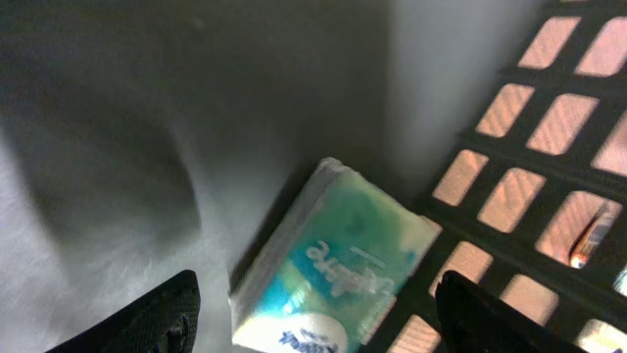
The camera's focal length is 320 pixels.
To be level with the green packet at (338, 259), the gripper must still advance 19 millimeters.
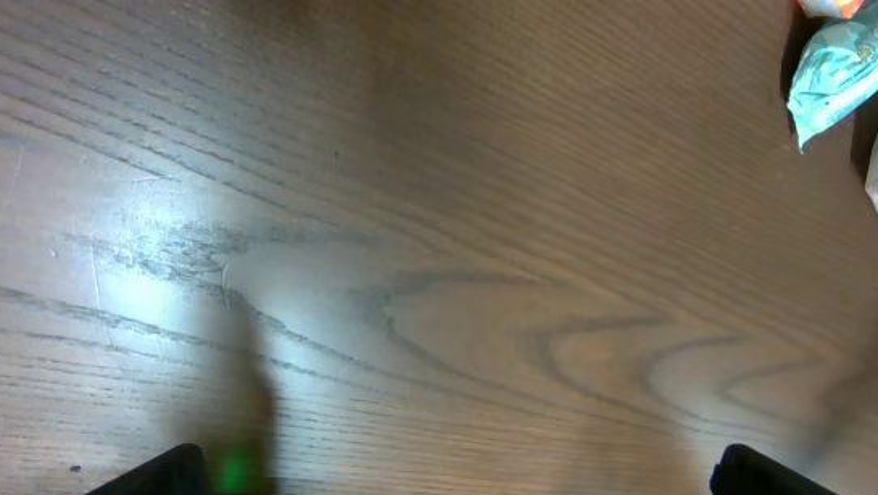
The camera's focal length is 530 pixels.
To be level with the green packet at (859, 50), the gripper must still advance 229 millimeters.
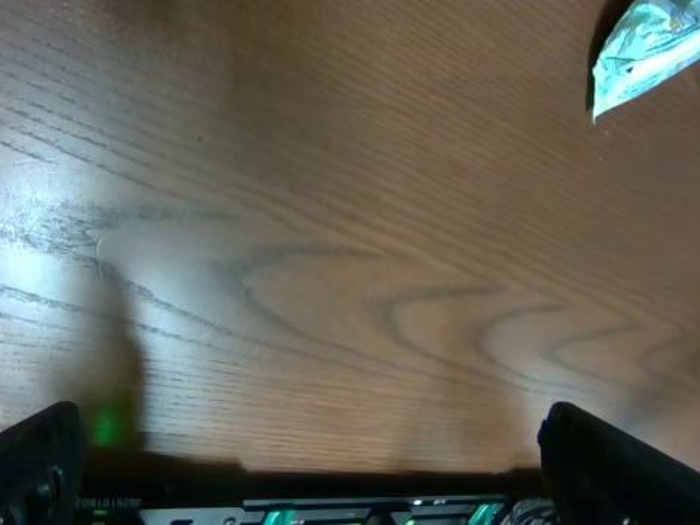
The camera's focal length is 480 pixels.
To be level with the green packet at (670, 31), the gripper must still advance 244 millimeters.
